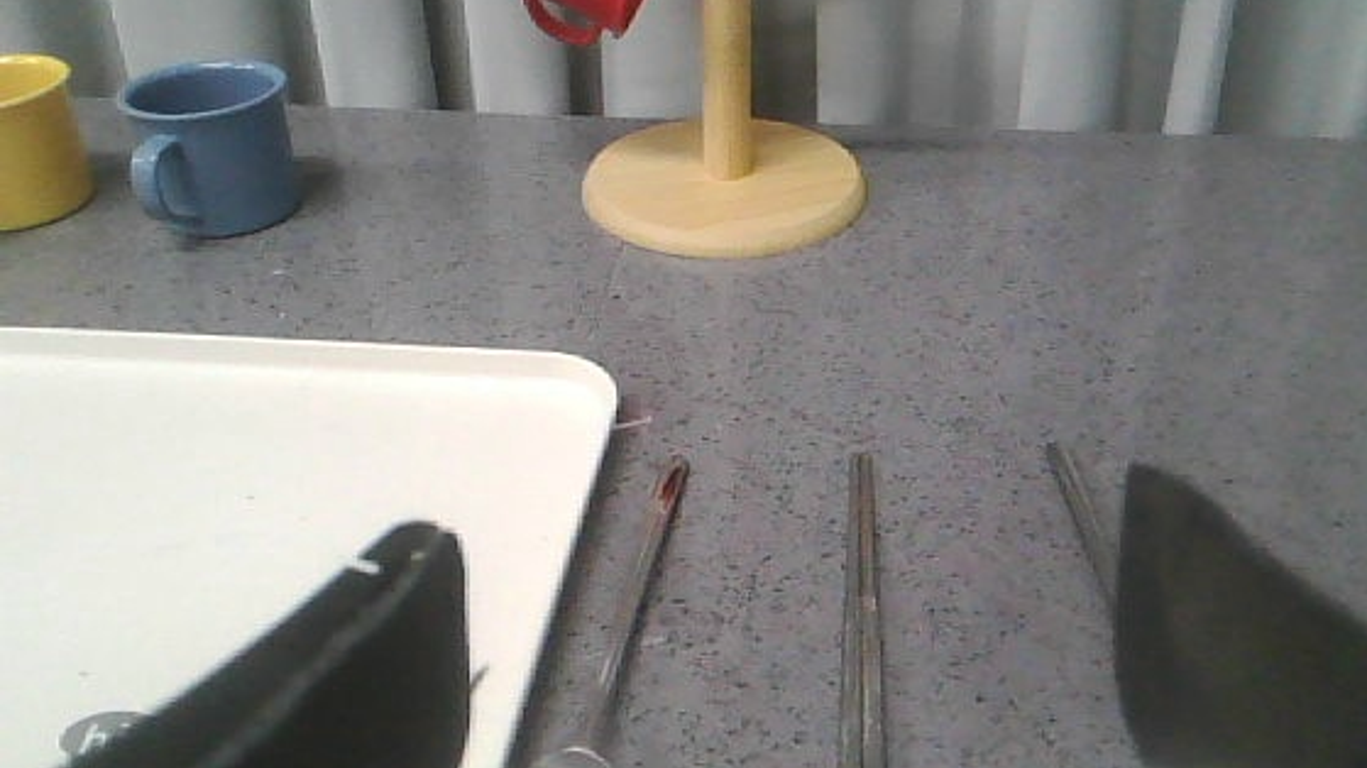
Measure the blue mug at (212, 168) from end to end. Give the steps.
Real size ≈ 9.1 cm
Endpoints: (199, 64), (222, 236)
Size in the image = √((222 - 199)² + (236 - 64)²) = 174 px
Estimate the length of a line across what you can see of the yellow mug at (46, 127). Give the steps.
Real size ≈ 8.2 cm
Endpoints: (46, 57), (46, 221)
Size in the image = 221 - 57 = 164 px
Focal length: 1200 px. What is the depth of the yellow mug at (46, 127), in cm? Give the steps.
Depth = focal length · real size / size in the image = 1200 · 8.2 / 164 = 60.0 cm
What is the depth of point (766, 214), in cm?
59.1
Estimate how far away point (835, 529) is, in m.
0.414
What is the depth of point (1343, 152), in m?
0.682
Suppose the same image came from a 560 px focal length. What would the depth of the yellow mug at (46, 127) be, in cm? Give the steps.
Depth = focal length · real size / size in the image = 560 · 8.2 / 164 = 28.0 cm
